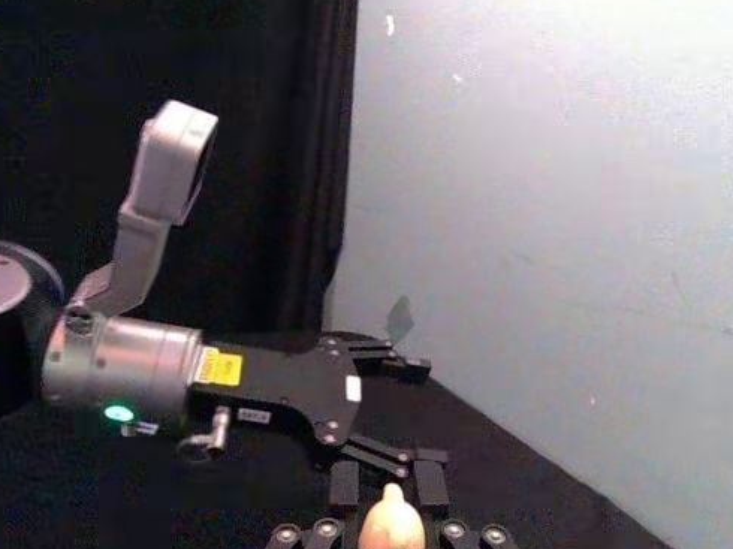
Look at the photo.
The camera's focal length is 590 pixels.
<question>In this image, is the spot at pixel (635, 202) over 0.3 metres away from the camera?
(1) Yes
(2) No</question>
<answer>1</answer>
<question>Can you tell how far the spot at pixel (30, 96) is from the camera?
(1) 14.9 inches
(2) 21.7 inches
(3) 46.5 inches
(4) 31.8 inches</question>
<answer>4</answer>
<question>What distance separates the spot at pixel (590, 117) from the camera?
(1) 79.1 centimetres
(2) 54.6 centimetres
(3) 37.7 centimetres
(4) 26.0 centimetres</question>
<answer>2</answer>
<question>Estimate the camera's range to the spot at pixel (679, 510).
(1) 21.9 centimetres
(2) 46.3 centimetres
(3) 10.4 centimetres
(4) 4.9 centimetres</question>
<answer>2</answer>
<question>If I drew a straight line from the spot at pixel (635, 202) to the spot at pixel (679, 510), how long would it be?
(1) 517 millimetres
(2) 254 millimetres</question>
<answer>2</answer>
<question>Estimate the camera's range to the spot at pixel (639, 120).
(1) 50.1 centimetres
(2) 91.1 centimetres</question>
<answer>1</answer>
